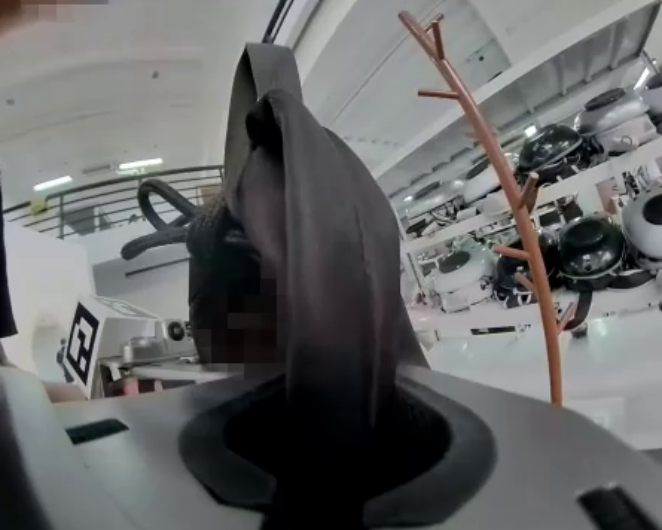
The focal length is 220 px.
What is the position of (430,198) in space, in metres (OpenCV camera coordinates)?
(0.581, -0.382, 1.211)

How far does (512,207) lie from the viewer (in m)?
0.461

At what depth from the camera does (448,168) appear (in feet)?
5.184

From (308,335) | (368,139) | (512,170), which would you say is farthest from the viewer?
(368,139)

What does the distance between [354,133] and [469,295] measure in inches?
110.50

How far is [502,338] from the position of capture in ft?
4.867

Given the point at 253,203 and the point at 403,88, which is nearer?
the point at 253,203

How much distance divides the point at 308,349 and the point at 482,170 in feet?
4.164

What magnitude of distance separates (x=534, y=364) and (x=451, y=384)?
1.578m

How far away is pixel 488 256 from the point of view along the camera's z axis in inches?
46.73

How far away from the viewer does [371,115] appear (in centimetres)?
259.9

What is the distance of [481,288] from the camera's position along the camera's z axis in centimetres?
108.5

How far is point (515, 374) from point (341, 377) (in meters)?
1.559

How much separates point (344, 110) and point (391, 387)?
293.3cm

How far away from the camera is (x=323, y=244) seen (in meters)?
0.080

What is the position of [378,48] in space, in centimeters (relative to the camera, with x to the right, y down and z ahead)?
(39.7, -184.8, 143.1)

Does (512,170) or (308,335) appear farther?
(512,170)

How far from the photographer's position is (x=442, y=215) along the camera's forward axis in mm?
1109

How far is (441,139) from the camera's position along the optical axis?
3.410 ft

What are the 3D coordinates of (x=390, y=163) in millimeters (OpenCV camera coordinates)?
(347, -594, 1214)

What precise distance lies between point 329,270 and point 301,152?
1.82 inches

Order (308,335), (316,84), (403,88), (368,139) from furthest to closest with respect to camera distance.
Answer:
(368,139)
(403,88)
(316,84)
(308,335)
